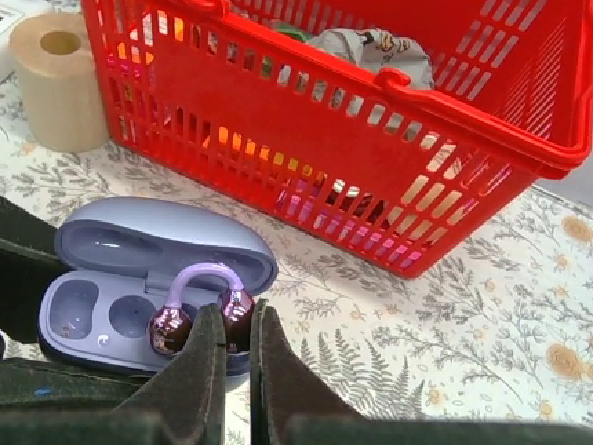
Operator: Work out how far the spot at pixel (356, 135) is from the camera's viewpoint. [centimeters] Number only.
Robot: 46.3
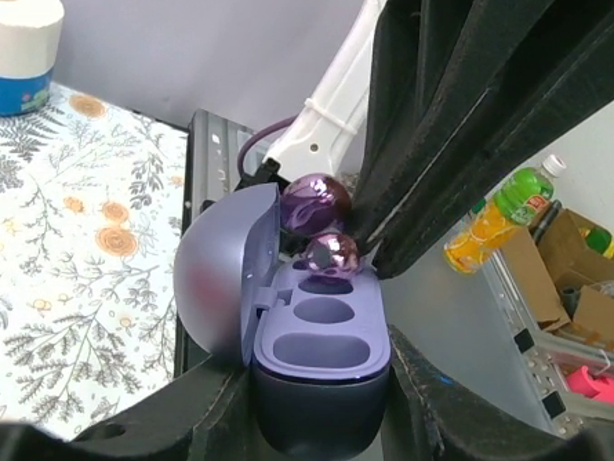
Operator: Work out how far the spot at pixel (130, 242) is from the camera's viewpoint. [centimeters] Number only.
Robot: 54.6
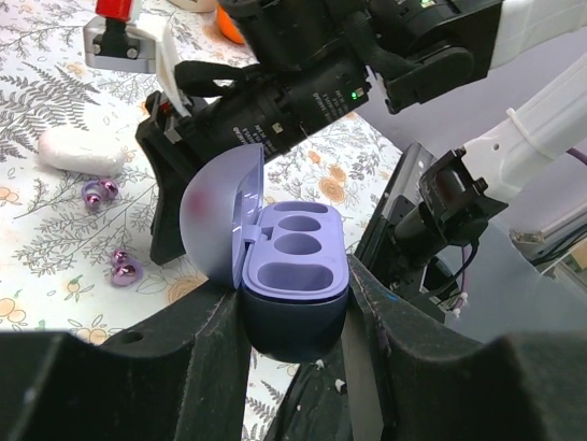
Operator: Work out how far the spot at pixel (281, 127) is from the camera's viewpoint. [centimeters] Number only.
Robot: 27.4
